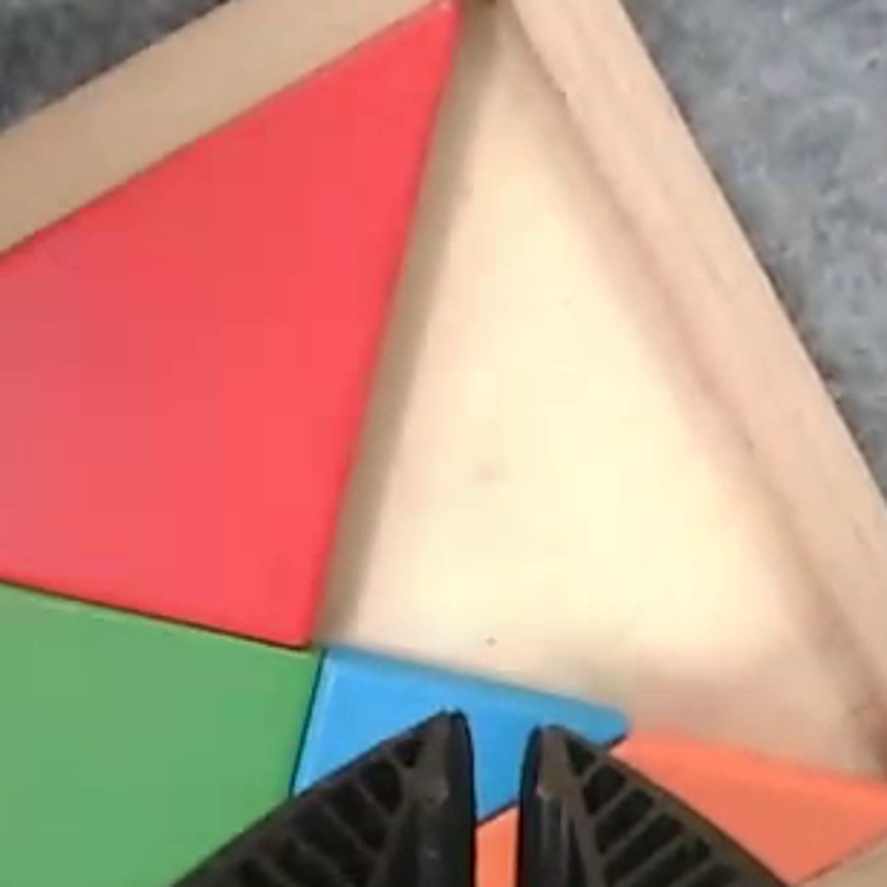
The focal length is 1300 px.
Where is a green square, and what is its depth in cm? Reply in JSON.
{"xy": [117, 743], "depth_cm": 13.8}
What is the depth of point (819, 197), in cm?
14.9
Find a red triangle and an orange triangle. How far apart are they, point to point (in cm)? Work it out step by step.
Red triangle: pixel (117, 417), depth ~ 13.4 cm
Orange triangle: pixel (795, 816), depth ~ 14.9 cm
Gap across the image ~ 8.5 cm
Depth gap = 14.9 - 13.4 = 1.5 cm
Total distance = sqrt(gap across the image**2 + depth gap**2) = sqrt(8.5**2 + 1.5**2) = 8.6 cm
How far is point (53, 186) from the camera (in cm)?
13.1
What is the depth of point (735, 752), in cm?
14.9
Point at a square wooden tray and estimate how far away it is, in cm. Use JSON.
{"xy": [579, 235], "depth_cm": 14.5}
